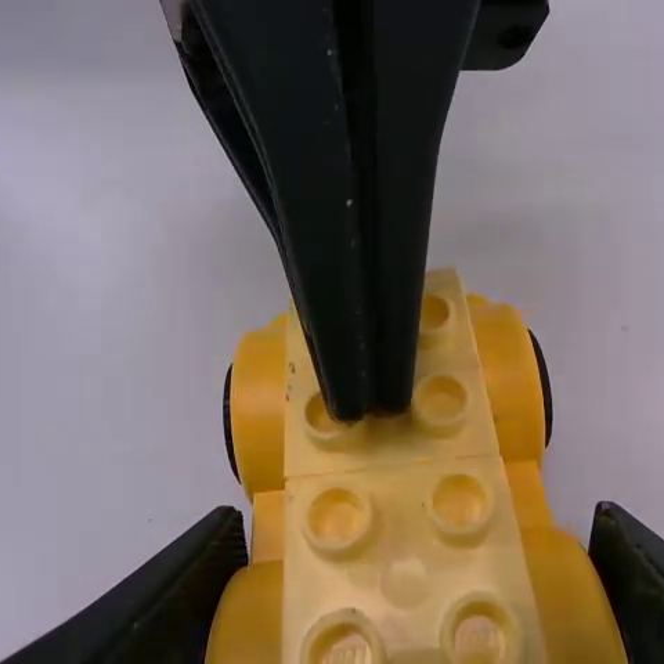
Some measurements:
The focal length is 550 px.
Q1. Can you tell how far the yellow car at (x=404, y=555) is from the camera? I need it in mm.
A1. 73 mm

